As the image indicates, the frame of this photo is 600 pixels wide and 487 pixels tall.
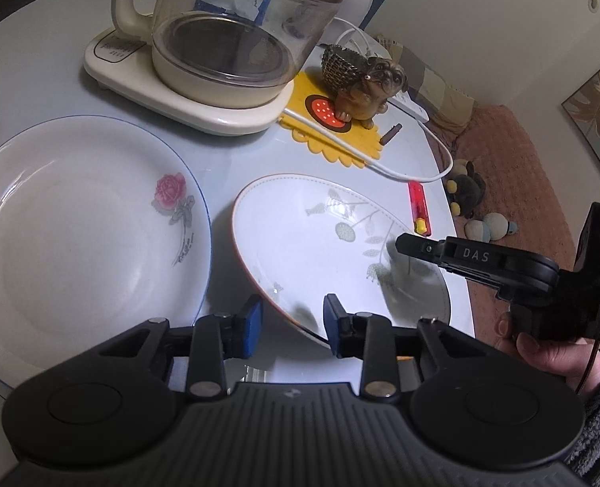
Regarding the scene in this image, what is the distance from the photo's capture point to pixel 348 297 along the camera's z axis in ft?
0.713

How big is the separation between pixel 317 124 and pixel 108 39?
246mm

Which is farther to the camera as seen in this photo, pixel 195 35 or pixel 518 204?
pixel 518 204

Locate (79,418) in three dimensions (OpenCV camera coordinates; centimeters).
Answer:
(-4.6, 3.7, 4.1)

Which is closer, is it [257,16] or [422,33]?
[257,16]

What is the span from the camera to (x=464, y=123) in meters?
1.450

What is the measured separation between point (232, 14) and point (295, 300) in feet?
0.648

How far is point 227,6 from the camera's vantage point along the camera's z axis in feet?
0.479

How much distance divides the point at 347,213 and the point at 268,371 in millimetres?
141

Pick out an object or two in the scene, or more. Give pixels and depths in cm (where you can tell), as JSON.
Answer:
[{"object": "white leaf-pattern plate", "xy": [326, 237], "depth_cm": 23.4}, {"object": "pink rose", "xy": [170, 191]}]

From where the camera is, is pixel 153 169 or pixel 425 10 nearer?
pixel 153 169

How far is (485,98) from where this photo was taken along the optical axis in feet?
4.857

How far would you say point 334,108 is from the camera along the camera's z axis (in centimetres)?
35.6

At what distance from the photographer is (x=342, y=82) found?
339 millimetres

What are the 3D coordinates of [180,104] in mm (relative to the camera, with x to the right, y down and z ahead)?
(-95, -110, 205)

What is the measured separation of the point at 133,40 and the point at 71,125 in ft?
0.468

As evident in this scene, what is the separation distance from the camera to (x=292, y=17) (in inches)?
6.53

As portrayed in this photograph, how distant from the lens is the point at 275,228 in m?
0.208
